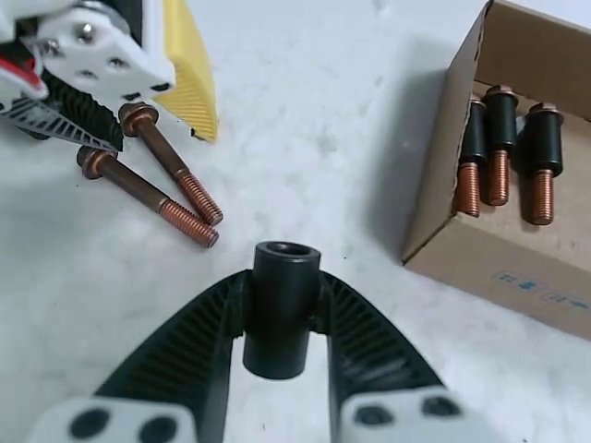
What's the z-distance of the spot at (343,218) from the camera in centimeters? Answer in JSON.
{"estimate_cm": 20}

What's the z-distance of the spot at (153,176) from the camera in centimeters? Answer in JSON.
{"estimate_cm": 20}

What is the depth value of the spot at (390,282) in centimeters? Answer in JSON.
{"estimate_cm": 19}

Which is closer to where the photo was taken from, the spot at (384,113) or the spot at (283,203)? Answer in JSON.
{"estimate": "spot at (283,203)"}

Depth reading at the spot at (142,185) in centimeters? Answer in JSON.
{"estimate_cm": 18}

From the camera, how far is the spot at (474,127) in centimeters? Answer in JSON.
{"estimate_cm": 20}

